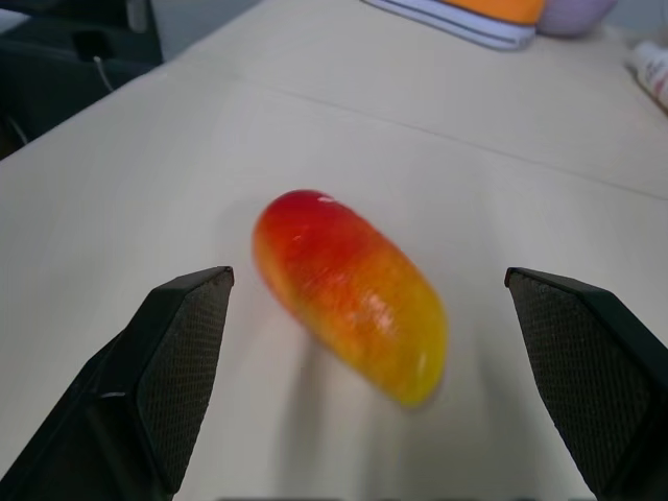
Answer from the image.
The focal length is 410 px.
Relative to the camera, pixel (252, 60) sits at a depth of 13.6in.
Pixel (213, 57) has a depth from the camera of 13.4in.
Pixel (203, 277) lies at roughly 3.6in from the camera.
